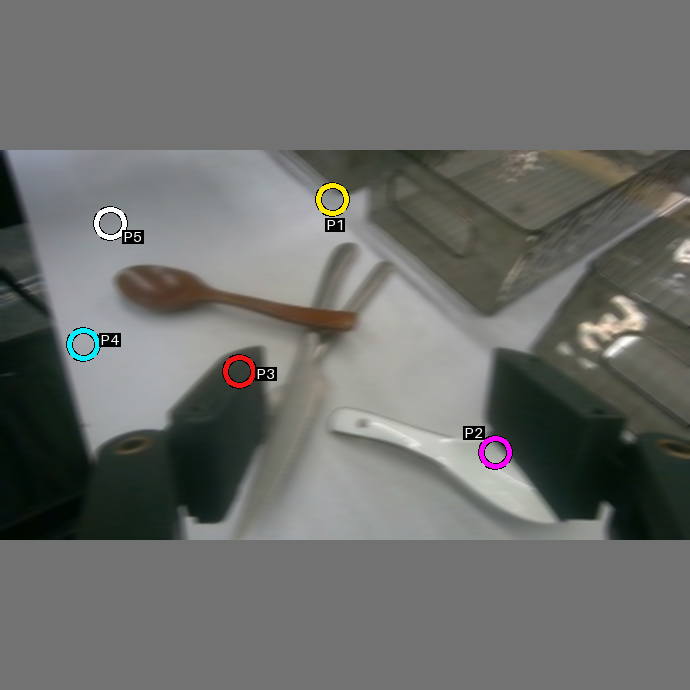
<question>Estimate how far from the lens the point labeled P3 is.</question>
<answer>8.2 cm</answer>
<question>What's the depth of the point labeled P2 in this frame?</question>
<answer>19.4 cm</answer>
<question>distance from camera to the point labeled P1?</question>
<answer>34.4 cm</answer>
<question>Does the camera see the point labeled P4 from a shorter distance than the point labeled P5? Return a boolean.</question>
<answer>True</answer>
